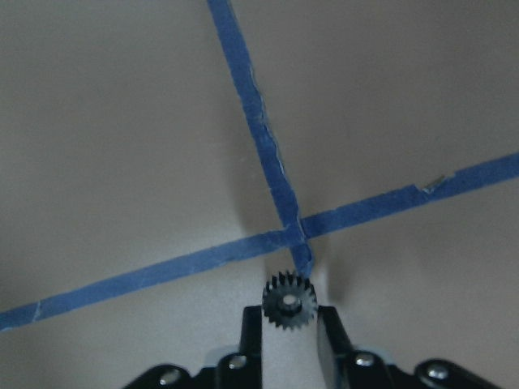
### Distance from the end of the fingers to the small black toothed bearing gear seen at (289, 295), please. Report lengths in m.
0.014 metres

